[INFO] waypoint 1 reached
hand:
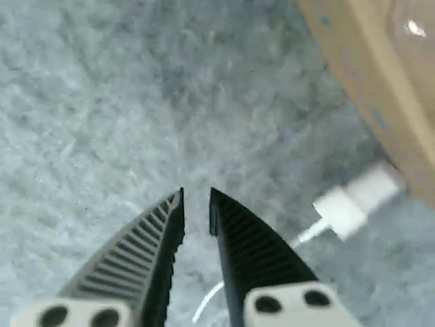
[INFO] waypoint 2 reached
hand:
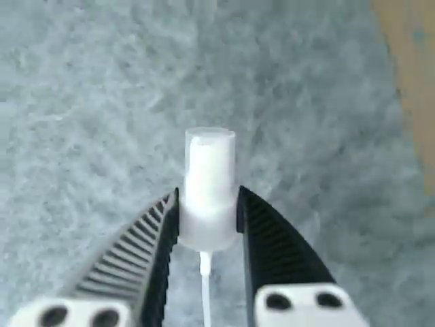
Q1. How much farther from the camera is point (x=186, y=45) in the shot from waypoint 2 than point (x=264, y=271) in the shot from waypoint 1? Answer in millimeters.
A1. 63

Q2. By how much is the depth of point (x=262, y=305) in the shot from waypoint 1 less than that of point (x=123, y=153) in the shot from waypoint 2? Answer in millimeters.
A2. 90

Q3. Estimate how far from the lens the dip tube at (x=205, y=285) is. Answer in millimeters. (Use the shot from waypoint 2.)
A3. 181

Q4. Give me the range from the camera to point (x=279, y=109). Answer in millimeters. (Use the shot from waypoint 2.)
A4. 156

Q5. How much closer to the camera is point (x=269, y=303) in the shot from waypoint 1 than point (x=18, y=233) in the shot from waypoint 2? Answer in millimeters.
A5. 105

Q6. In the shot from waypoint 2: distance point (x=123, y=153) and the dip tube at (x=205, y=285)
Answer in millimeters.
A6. 90

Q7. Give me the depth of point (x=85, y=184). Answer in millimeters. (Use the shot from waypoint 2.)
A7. 171

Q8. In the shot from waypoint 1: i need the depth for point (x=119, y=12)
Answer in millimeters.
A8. 122

